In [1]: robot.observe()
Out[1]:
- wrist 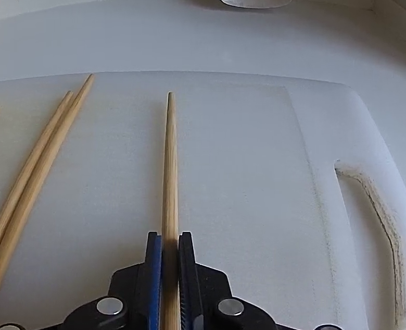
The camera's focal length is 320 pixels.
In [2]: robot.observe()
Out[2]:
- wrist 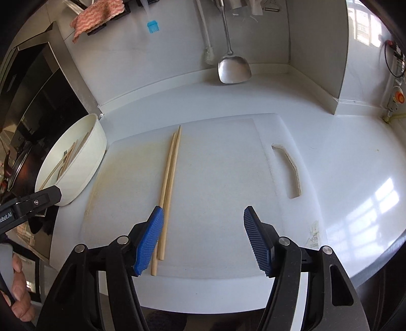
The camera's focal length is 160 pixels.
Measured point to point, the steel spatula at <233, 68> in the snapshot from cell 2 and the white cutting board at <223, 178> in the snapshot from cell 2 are 336 mm apart.
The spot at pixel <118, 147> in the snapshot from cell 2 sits 318 mm from the camera.
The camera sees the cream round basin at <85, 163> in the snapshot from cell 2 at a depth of 262 mm.
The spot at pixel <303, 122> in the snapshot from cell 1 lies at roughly 195 mm from the camera.
